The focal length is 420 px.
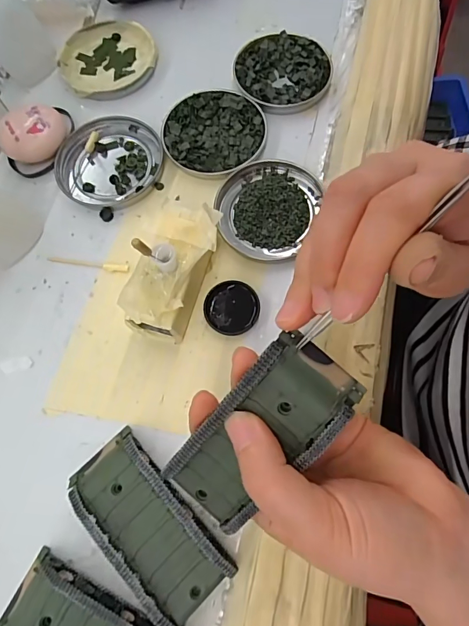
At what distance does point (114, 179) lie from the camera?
310 mm

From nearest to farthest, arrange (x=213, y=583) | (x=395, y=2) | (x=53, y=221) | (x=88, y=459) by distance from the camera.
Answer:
(x=213, y=583) < (x=88, y=459) < (x=53, y=221) < (x=395, y=2)

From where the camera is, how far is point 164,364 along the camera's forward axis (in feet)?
0.900

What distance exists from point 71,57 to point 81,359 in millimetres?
263

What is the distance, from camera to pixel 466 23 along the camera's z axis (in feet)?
4.267

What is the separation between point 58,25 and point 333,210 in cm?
38.3

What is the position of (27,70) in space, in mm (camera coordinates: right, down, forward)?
(-169, -200, 338)

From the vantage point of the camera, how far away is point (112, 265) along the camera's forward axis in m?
0.294

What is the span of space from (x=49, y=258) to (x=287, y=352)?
0.206 metres

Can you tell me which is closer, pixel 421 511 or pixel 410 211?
pixel 410 211

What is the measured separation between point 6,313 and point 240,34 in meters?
0.303

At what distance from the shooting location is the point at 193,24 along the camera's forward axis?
36.1 centimetres

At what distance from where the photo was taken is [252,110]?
0.313m

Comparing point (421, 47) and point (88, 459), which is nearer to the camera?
point (88, 459)

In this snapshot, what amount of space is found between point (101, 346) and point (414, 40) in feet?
1.179

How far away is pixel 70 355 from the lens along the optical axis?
282 millimetres

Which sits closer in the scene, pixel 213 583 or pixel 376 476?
pixel 376 476

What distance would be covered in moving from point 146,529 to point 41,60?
1.168ft

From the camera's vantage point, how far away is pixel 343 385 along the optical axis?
17.4 centimetres

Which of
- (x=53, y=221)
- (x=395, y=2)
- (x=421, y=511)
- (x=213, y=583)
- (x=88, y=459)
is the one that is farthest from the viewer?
(x=395, y=2)

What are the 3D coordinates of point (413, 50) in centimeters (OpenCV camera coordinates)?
(15.4, -22.6, 33.1)

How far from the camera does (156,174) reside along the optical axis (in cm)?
31.4

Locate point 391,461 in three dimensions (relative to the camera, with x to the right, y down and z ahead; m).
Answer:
(0.074, 0.068, 0.197)
